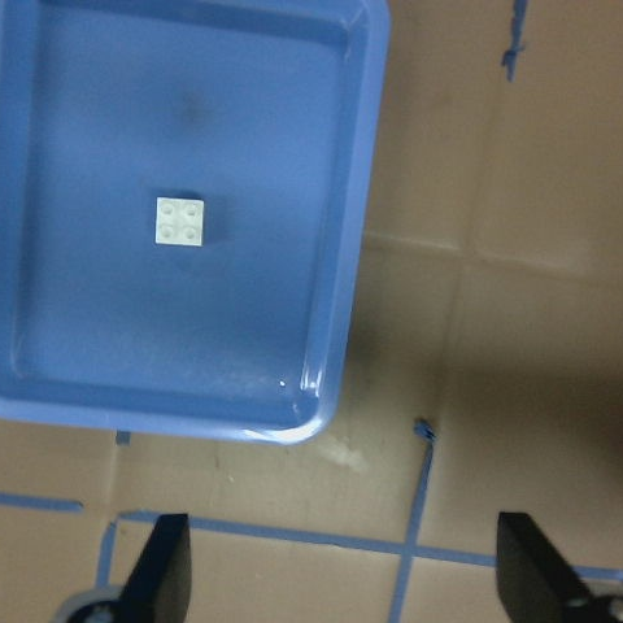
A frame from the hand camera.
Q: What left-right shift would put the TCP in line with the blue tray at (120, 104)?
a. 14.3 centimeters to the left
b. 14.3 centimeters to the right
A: a
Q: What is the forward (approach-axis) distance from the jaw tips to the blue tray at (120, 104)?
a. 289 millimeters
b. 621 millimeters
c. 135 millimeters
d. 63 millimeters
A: a
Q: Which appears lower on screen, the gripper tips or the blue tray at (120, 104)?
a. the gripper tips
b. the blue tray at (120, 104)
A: a
